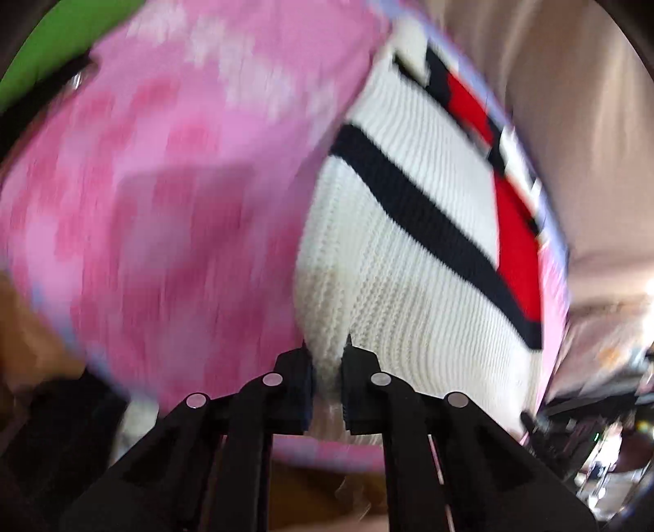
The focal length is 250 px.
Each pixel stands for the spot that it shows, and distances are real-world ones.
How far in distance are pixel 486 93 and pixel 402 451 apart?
2.203 ft

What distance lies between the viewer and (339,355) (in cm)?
9.9

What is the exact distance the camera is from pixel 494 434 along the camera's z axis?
4.8cm

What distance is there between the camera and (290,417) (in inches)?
2.67

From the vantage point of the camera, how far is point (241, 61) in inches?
6.12

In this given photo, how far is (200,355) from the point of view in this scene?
14.3 centimetres

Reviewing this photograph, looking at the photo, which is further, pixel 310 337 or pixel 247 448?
pixel 310 337

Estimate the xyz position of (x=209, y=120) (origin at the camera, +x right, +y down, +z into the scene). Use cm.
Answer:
(-8.5, -10.8, 14.5)

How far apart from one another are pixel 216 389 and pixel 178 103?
0.678 ft

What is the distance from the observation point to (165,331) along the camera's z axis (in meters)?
0.133

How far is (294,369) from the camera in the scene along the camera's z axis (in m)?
0.087

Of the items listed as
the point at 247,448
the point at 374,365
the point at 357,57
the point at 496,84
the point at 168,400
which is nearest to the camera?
the point at 247,448

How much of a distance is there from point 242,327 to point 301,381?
88mm

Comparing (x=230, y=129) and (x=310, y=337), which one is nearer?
(x=310, y=337)

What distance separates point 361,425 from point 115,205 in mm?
184

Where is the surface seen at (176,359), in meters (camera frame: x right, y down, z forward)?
(-0.097, 0.059, 0.134)

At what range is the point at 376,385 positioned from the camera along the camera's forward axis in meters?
0.076

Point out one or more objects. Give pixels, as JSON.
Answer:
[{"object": "pink patterned cloth", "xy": [163, 184]}, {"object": "small white knit sweater", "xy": [408, 254]}]
